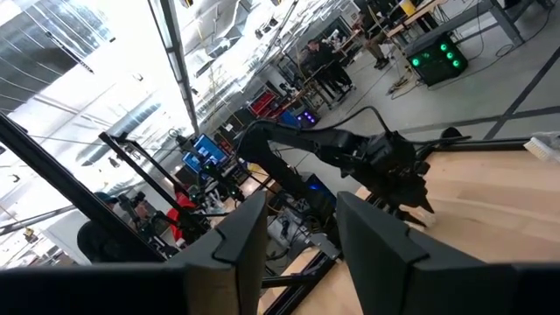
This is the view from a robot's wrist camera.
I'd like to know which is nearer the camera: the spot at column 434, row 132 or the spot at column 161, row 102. The spot at column 434, row 132
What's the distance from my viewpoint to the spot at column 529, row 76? 2.24 meters
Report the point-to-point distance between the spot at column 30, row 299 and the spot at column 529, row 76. 3.05 meters
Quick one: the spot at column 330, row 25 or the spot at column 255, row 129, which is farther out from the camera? The spot at column 330, row 25
